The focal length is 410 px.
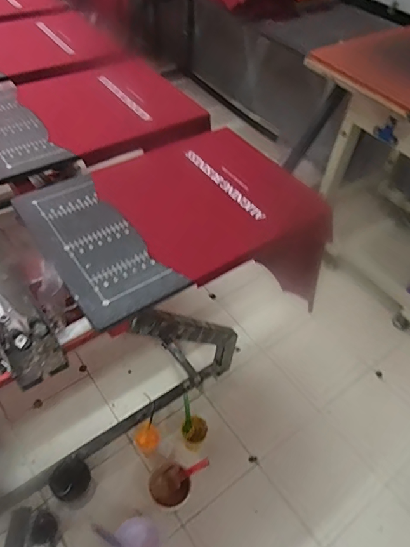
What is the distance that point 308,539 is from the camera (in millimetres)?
1178

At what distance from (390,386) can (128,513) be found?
999mm

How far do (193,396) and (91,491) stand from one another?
428 millimetres

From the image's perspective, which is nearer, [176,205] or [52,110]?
[176,205]

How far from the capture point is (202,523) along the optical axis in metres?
1.191

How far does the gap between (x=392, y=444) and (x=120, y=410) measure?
92.6 centimetres

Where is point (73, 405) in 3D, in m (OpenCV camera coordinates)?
(-0.459, 0.461, 1.435)

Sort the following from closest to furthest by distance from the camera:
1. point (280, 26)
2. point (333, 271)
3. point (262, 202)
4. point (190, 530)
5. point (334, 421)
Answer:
point (262, 202)
point (190, 530)
point (334, 421)
point (280, 26)
point (333, 271)

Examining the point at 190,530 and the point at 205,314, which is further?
the point at 205,314

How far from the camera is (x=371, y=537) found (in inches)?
46.38

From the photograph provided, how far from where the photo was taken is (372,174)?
1.996 metres

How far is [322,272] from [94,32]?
1.360 meters

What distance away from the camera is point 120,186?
3.236 ft

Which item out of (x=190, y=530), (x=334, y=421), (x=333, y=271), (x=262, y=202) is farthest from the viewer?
(x=333, y=271)

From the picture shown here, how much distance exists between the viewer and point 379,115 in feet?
4.482

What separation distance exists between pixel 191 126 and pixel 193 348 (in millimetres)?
823

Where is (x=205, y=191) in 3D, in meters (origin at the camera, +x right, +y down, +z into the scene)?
(0.001, -0.201, 1.008)

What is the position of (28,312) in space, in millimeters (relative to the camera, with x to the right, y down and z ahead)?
(-299, 66, 699)

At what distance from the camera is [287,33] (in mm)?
1608

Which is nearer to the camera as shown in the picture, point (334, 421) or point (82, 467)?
point (82, 467)

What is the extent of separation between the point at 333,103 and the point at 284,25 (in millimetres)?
371

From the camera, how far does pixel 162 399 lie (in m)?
1.371

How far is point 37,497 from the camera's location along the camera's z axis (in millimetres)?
1225
